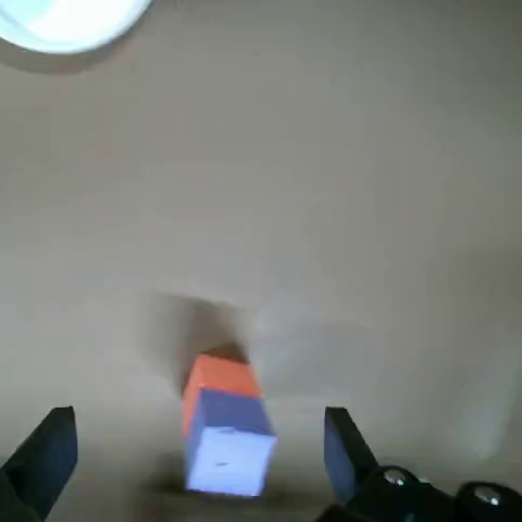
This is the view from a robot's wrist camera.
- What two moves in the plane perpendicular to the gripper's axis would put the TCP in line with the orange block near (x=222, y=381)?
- 0.4 cm right, 8.6 cm down
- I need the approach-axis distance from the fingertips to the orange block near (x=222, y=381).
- 23.7 cm
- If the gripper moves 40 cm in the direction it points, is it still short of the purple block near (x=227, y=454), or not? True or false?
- false
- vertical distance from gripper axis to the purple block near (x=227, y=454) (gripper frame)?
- 12.0 cm down
